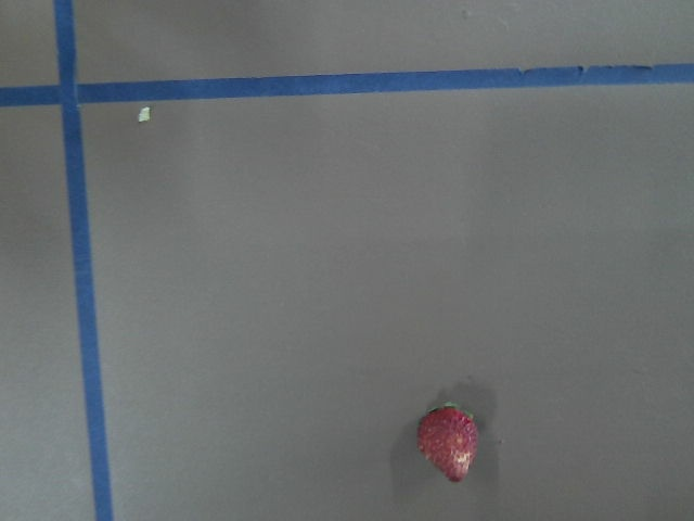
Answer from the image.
14 cm — is the surface at column 172, row 307 closer than that to the camera? Answer yes or no. No.
What is the true 3D distance from the surface at column 172, row 307 to the surface at column 137, row 208? Tell me briefly. They're about 5.5 cm apart.
Find the distance between the surface at column 24, row 266 and the camera. Tell me briefly. Roughly 26.8 cm.
How far apart are the surface at column 24, row 266 and the surface at column 239, row 504 in real space, point to point? Tell me briefly. It's about 17.4 cm.
Please give distance of the surface at column 306, row 495 from the surface at column 79, row 199. Tell me briefly. Somewhere around 20.2 cm.
